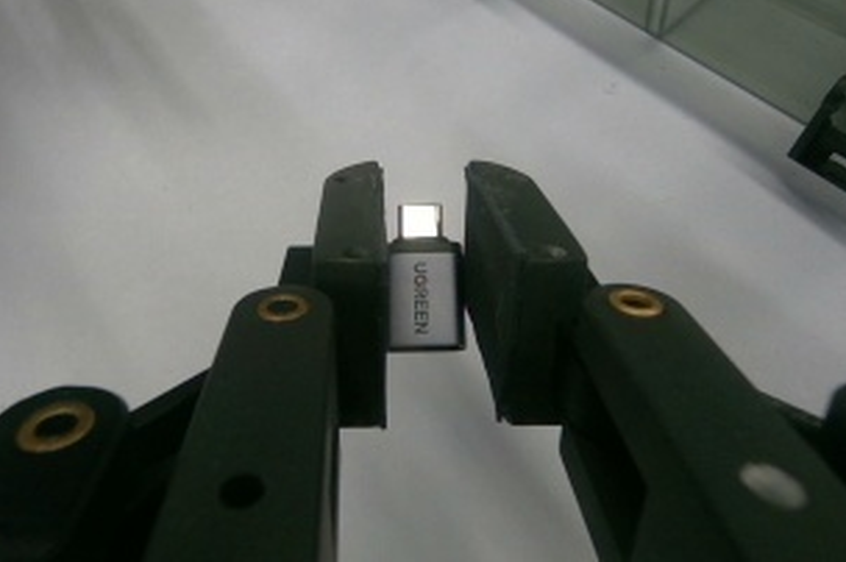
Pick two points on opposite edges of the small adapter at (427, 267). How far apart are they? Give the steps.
True span ~ 2.2 cm
Endpoints: (427, 207), (427, 349)
Span in the image = 349 - 207 = 142 px
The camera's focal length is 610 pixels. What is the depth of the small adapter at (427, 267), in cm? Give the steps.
Distance from the camera = focal length * true span / span in the image = 610 * 2.2 / 142 = 9.5 cm
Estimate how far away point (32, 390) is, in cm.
16.1
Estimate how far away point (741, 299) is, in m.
0.13
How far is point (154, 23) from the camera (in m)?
0.21
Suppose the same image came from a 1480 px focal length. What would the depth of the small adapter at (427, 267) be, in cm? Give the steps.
Distance from the camera = focal length * true span / span in the image = 1480 * 2.2 / 142 = 22.9 cm
